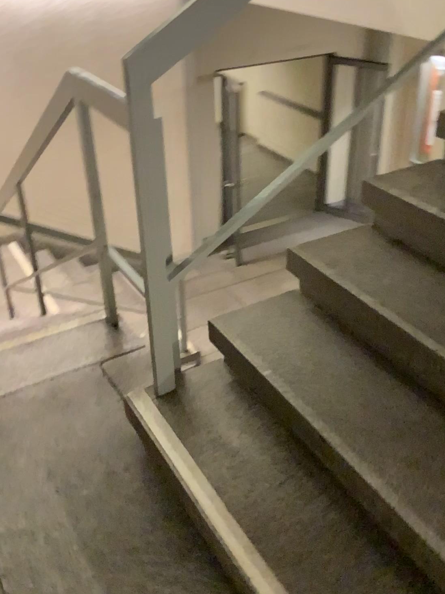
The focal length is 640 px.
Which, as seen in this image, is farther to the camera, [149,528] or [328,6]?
[328,6]

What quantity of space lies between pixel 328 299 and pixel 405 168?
0.53 meters

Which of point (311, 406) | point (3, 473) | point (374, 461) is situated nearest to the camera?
point (374, 461)

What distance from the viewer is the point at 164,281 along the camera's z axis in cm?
176

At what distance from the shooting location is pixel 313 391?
5.36 feet

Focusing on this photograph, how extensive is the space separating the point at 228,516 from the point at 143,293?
647 millimetres

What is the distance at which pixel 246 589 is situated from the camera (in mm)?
1401

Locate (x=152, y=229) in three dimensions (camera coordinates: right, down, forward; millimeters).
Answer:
(-187, -180, 1716)

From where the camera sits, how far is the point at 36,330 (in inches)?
96.6

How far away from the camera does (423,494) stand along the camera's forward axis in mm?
1341

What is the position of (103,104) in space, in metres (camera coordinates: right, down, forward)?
(-0.32, -0.52, 1.74)

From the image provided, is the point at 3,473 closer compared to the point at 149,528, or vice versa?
the point at 149,528

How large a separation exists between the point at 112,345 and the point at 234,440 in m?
0.82

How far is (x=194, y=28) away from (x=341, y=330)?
36.0 inches

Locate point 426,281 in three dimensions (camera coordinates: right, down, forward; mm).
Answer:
(565, -43, 1759)

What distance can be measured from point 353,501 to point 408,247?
79 centimetres

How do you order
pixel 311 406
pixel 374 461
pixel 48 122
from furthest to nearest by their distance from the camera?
pixel 48 122
pixel 311 406
pixel 374 461

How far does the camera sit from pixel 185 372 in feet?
6.53

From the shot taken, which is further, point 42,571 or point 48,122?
point 48,122

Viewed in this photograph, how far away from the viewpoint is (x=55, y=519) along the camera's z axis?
1.71 meters

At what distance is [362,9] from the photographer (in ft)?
13.3

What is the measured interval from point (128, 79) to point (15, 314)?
184cm

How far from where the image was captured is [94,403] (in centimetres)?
210
